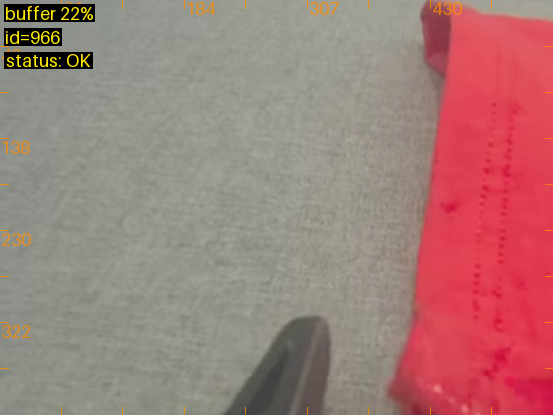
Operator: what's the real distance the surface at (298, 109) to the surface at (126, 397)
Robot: approximately 96 mm
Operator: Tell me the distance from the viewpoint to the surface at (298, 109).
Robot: approximately 198 mm
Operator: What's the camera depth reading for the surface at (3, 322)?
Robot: approximately 150 mm
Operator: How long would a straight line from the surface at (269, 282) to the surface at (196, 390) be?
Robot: approximately 28 mm
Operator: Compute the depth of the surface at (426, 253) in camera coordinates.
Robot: approximately 134 mm
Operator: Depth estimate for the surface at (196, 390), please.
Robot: approximately 130 mm
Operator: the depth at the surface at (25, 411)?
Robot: approximately 133 mm
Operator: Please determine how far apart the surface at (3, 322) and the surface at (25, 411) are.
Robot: approximately 23 mm
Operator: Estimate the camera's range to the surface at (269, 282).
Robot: approximately 147 mm
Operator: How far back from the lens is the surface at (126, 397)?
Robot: approximately 131 mm
